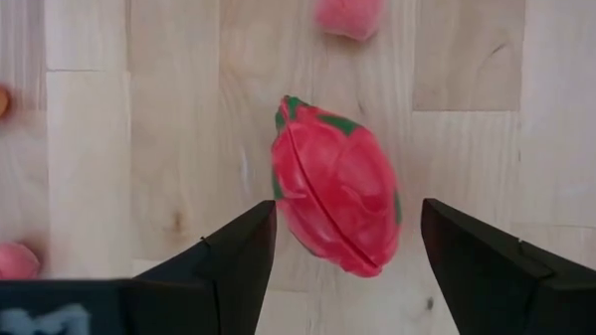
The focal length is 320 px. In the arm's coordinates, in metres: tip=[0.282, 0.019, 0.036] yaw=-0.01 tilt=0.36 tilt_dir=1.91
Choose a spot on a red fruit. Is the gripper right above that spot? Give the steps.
Red fruit: at (335, 196)
Spot straight below the gripper: (348, 211)
Offset right in the picture ≈ -0.004 m
Offset up in the picture ≈ 0.006 m
Picture right, in the arm's axes = (cos(yaw), sin(yaw)) = (cos(-0.01), sin(-0.01)) = (1.000, -0.010)
Picture up, in the arm's axes = (-sin(yaw), cos(yaw)) = (0.010, 1.000)
Move = offset right × picture right + offset up × picture up = -0.004 × (1.000, -0.010) + 0.006 × (0.010, 1.000) = (-0.004, 0.006) m
New position = tip + move = (0.282, 0.019) + (-0.004, 0.006) = (0.278, 0.025) m
Distance to move = √((-0.004)² + 0.006²) = 0.007 m
Lined up (within 0.02 m)? 0.007 < 0.02, so yes
